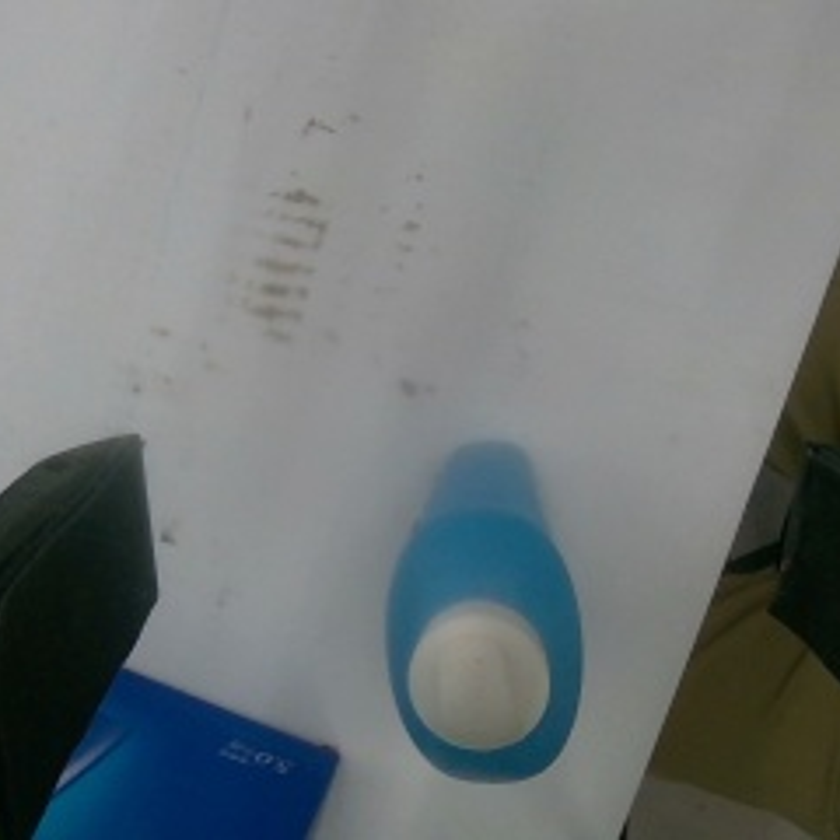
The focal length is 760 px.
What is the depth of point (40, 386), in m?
0.389
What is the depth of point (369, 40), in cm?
35.1
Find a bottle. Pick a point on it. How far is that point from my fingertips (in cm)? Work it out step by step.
Where the fingertips would meet: at (454, 471), depth ≈ 11.4 cm
Bottle: at (481, 614), depth ≈ 17.7 cm
Forward = object depth − fingertip depth = 17.7 − 11.4 = 6.3 cm
Right of the fingertips ≈ 1.2 cm
Down from the fingertips ≈ 3.7 cm
Straight-line distance = √(forward² + right² + down²) = √(6.3² + 1.2² + 3.7²) = 7.4 cm
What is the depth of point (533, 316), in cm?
35.1
